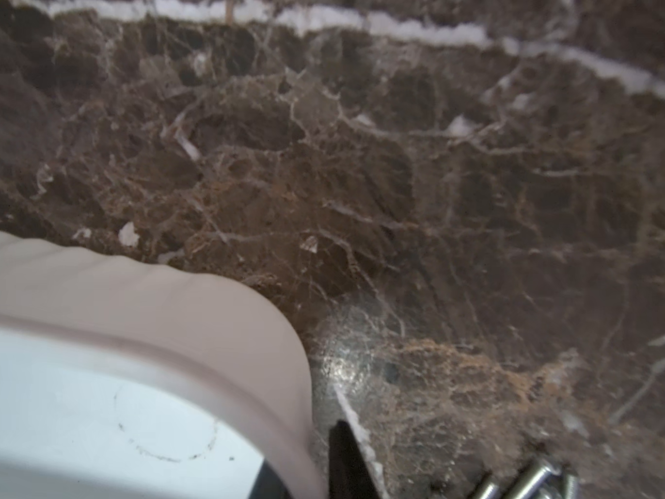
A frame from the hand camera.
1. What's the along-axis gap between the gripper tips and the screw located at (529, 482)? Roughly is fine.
About 2 centimetres along the axis.
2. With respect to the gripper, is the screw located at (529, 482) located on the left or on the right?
right
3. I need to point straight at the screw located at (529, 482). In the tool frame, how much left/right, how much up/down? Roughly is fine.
You'd move 9 centimetres right and 6 centimetres down.
